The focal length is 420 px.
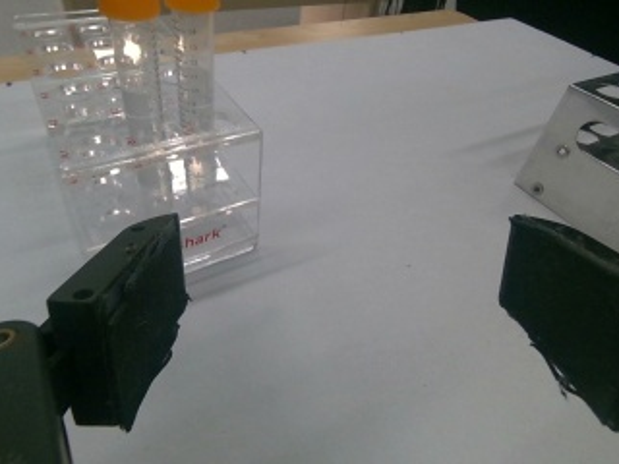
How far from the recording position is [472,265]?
0.235m

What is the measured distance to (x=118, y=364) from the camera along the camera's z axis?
0.222ft

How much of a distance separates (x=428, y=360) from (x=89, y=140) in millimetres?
170

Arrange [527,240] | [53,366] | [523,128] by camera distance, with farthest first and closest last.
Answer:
1. [523,128]
2. [527,240]
3. [53,366]

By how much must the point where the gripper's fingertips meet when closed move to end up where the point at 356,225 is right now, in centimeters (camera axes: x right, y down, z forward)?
(2.0, -0.6, 13.5)

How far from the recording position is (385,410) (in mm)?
171

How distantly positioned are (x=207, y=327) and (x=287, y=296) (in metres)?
0.041

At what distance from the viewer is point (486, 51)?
47.3cm

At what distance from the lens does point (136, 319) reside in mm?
73

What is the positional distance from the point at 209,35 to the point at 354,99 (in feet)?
0.683

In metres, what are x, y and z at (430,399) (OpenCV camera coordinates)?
(0.051, 0.070, 0.177)

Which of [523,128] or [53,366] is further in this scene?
[523,128]

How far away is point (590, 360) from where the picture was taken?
0.076m

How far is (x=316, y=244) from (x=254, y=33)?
1.185ft

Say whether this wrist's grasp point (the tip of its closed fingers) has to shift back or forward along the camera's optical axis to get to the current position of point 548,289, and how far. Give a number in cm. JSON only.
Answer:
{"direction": "back", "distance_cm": 2.6}

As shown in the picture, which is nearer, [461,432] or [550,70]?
[461,432]

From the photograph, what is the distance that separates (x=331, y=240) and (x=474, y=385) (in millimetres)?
101

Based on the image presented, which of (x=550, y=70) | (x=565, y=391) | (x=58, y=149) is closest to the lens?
(x=58, y=149)

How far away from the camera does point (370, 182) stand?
0.912 ft

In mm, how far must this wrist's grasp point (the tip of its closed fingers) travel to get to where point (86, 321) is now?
65

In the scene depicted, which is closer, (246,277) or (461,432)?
(461,432)

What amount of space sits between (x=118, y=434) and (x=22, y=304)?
79mm

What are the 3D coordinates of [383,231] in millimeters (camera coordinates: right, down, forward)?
(43, -1, 246)

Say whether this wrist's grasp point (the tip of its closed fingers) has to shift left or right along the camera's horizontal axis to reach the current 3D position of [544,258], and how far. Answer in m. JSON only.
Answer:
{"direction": "right", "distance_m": 0.041}

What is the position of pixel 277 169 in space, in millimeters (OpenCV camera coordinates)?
(-21, -41, 276)

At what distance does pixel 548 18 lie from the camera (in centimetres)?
111.5

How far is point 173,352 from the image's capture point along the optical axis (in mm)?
177
